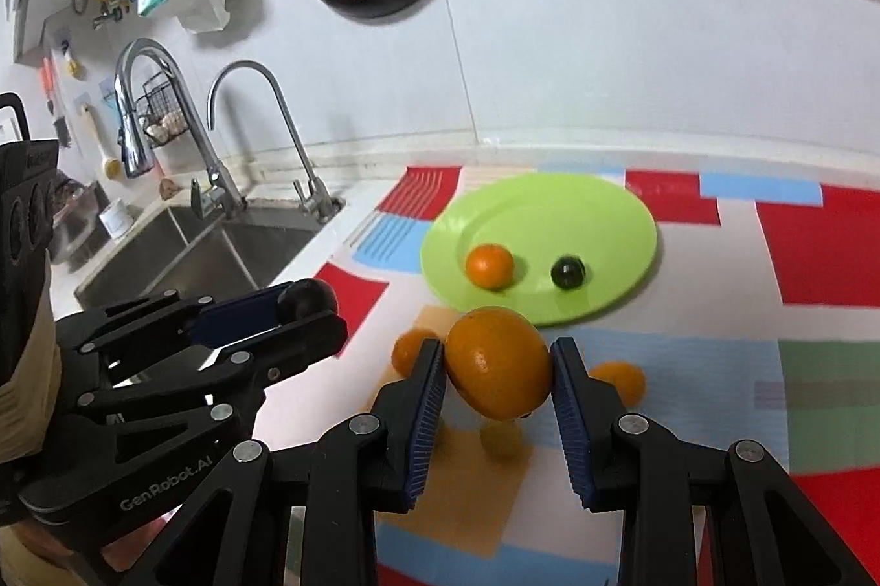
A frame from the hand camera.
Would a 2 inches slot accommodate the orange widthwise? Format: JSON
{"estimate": true}
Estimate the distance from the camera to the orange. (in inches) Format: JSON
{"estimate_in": 4.0}
